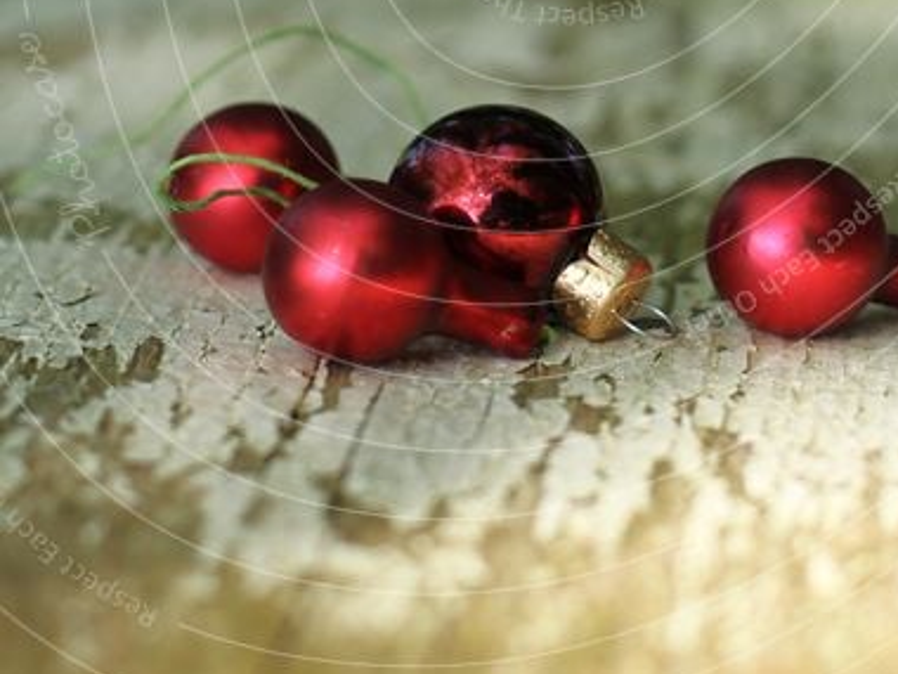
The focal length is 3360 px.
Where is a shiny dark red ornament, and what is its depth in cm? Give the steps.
Location: (381, 280)
Edges: (268, 244), (542, 332)
Size in the image = sqrt((542 - 268)^2 + (332 - 244)^2) = 288 px
Real size ≈ 4.0 cm
Depth = focal length * real size / size in the image = 3360 * 4.0 / 288 = 46.7 cm
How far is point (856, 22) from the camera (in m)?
0.644
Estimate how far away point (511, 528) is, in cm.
43.3
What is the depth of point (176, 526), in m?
0.433
